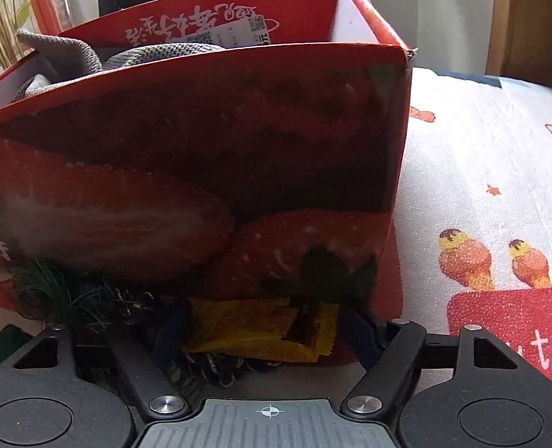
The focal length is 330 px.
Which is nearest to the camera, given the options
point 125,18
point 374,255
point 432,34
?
point 374,255

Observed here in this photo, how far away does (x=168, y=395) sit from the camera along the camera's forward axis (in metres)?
0.060

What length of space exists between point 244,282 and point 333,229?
0.056 metres

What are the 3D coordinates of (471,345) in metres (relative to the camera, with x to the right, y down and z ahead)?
(0.052, 0.032, 0.074)

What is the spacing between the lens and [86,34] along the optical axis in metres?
0.268

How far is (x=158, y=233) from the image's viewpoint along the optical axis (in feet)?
0.446

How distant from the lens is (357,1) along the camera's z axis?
148 mm

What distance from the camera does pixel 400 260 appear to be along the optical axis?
0.597ft

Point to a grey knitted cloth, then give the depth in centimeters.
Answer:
[71, 57], 22.4 centimeters

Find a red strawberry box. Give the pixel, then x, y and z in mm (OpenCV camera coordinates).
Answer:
[201, 164], at (-24, -19, 107)

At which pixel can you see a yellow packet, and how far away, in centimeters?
(263, 326), 13.5 centimeters

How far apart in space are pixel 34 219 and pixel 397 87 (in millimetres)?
172

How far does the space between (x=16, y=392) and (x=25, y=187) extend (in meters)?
0.112

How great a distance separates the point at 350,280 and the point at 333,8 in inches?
9.06

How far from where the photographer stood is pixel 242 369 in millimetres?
131

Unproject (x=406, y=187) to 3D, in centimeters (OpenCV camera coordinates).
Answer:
(9.2, -2.6, 22.3)

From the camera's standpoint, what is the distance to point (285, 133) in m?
0.095

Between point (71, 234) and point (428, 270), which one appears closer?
point (71, 234)

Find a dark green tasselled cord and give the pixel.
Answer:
[71,295]

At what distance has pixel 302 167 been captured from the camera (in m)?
0.103

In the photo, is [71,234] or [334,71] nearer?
[334,71]
